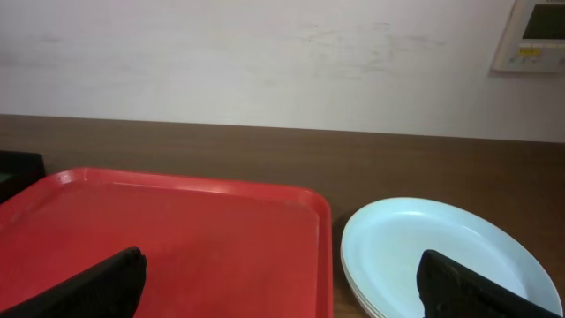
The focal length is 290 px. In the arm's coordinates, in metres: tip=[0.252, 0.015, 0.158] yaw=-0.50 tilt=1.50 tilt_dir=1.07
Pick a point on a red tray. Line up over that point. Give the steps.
Red tray: pixel (232, 237)
Spot straight below the gripper: below the image
Offset right in the image ≈ -0.055 m
Offset up in the image ≈ 0.183 m
Image right, in the arm's axes = (cos(yaw), sin(yaw)) = (cos(-0.50), sin(-0.50)) = (0.878, -0.479)
Image up, in the arm's axes = (-sin(yaw), cos(yaw)) = (0.479, 0.878)
Move = offset right * image right + offset up * image up = -0.055 * (0.878, -0.479) + 0.183 * (0.479, 0.878) = (0.039, 0.187) m
Target = tip + move = (0.252, 0.015) + (0.039, 0.187) = (0.291, 0.202) m
Length of the move = sqrt(0.039^2 + 0.187^2) = 0.191 m
Already lined up (within 0.02 m)? 0.191 >= 0.02, so no
